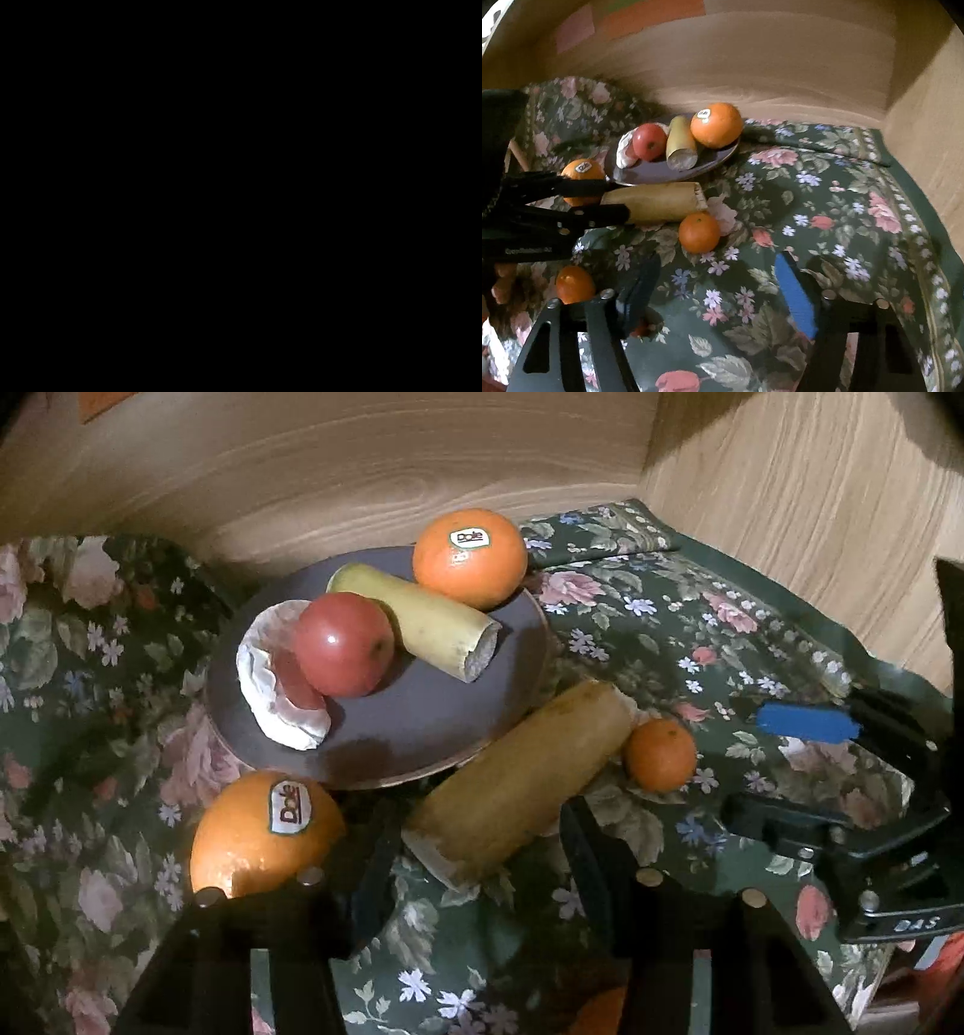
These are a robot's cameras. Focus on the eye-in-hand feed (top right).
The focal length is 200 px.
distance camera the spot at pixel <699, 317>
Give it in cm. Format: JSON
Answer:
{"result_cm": 11.8}
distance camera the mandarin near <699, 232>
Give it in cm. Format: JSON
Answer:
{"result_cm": 14.8}
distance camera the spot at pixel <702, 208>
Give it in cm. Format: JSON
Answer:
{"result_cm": 17.0}
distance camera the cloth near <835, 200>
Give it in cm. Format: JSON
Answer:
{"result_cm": 19.1}
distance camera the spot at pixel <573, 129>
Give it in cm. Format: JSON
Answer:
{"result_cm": 27.7}
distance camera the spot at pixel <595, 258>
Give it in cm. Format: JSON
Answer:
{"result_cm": 15.7}
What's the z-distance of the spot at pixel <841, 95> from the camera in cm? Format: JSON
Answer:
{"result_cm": 26.0}
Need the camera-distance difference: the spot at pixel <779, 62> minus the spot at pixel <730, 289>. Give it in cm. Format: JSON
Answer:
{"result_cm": 12.5}
